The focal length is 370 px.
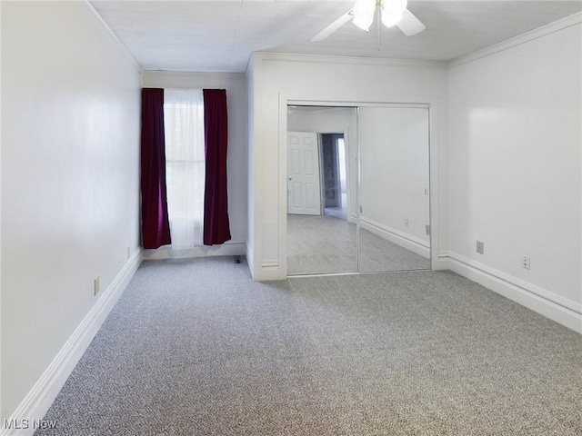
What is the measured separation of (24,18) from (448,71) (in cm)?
396

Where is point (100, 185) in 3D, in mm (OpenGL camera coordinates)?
(-1444, 245, -2836)

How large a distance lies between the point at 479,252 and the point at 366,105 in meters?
1.94

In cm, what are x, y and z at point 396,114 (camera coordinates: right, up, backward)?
(119, 116, -420)

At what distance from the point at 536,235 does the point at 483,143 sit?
1.07 meters

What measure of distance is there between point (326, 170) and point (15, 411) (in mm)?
3360

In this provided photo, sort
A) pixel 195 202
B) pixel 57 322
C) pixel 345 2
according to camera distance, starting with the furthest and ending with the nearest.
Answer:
pixel 195 202 → pixel 345 2 → pixel 57 322

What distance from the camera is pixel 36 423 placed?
1.68 metres

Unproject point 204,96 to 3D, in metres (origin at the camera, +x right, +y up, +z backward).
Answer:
(-1.08, 1.51, -4.66)

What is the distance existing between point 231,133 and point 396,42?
2.31 meters

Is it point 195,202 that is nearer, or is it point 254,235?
point 254,235

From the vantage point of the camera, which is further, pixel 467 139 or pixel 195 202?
pixel 195 202

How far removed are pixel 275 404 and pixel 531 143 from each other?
2900 millimetres

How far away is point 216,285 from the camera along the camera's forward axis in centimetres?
376

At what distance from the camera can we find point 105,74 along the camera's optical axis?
9.78ft

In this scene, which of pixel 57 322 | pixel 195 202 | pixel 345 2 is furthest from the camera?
pixel 195 202

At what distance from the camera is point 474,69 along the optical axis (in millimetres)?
3785

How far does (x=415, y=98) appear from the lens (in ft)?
13.6

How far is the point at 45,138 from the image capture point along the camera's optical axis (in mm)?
1844

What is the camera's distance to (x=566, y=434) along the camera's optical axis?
1639 mm

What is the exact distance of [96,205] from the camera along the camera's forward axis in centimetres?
274

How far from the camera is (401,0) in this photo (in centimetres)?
198
